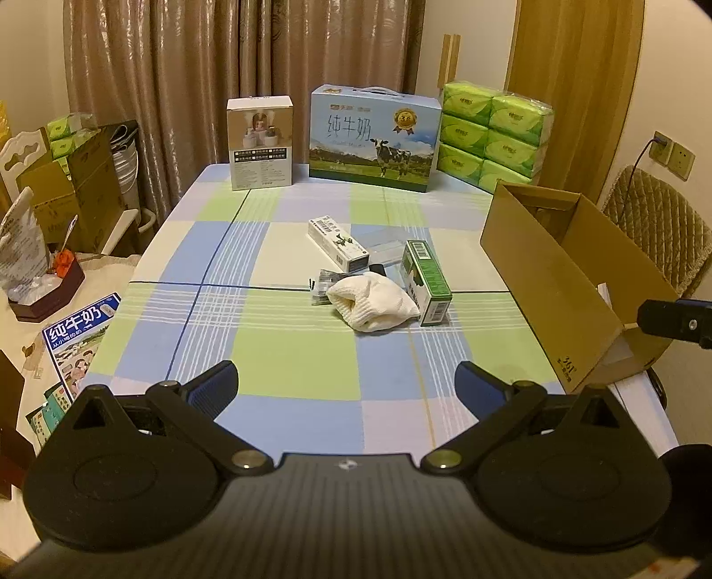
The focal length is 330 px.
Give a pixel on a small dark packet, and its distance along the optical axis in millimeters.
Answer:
(321, 284), 444 millimeters

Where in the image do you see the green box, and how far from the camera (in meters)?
(426, 281), 0.409 meters

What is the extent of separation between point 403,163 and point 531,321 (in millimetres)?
432

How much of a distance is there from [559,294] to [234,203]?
1.934 ft

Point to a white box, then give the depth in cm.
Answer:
(337,244), 50.3 cm

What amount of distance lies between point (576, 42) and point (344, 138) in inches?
28.47

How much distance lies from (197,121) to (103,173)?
1.886 feet

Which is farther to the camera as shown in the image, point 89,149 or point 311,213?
point 89,149

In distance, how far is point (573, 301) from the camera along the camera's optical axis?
0.33m

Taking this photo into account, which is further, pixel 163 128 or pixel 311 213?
pixel 163 128

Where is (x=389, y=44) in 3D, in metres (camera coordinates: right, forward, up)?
(0.192, 1.231, 1.089)

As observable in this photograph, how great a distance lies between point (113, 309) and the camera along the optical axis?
2.024 ft

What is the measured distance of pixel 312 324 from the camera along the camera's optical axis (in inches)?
16.37

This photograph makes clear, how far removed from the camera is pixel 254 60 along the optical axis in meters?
1.20

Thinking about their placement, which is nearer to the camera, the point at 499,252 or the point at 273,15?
the point at 499,252

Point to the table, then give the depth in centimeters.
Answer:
[312,379], 35.3 centimeters

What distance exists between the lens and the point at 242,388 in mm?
334

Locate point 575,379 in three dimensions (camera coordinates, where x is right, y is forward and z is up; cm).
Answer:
(28.0, 32.4, -11.8)

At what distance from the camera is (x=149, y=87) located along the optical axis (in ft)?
3.80

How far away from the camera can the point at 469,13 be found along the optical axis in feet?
2.46

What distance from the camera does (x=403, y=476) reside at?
2.18 inches

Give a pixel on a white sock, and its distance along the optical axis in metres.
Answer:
(373,302), 0.391 metres
